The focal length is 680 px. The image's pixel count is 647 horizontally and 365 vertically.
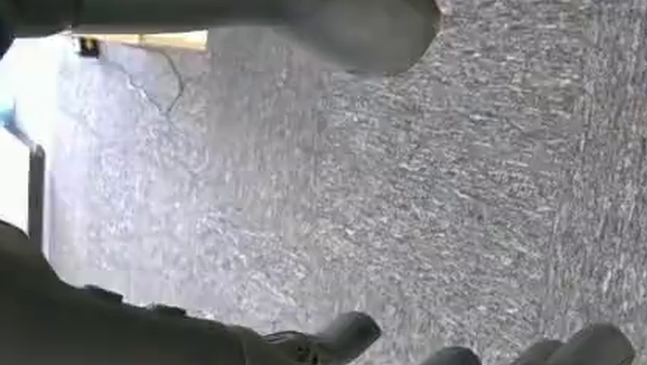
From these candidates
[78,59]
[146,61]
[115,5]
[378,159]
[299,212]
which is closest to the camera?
[115,5]

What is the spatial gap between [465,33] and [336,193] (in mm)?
329

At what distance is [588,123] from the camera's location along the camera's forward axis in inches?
24.59

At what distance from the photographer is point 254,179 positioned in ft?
4.01

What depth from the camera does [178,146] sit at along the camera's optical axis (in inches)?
59.82

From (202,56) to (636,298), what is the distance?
102.9 cm

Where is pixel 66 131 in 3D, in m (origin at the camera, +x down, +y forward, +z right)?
(-0.151, 2.223, -0.762)

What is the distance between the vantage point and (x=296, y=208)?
109.9 centimetres

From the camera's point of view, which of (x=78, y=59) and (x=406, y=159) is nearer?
(x=406, y=159)

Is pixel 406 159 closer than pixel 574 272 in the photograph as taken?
No

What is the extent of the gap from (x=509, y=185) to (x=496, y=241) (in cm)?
6.5

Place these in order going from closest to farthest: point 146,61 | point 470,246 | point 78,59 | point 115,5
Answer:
1. point 115,5
2. point 470,246
3. point 146,61
4. point 78,59

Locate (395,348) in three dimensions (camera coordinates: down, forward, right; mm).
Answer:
(222, 884, 98)

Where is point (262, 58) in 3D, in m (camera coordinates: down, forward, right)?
(-0.210, 1.194, -0.097)

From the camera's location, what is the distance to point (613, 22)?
60.1 cm

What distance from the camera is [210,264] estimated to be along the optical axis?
54.64 inches

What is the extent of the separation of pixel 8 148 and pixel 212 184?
4.936 ft

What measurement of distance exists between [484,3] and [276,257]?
587 millimetres

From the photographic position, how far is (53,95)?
232.4 cm

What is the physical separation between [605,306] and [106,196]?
5.194ft

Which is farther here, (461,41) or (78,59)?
(78,59)

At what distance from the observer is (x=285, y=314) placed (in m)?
1.13

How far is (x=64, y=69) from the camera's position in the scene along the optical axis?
2205mm
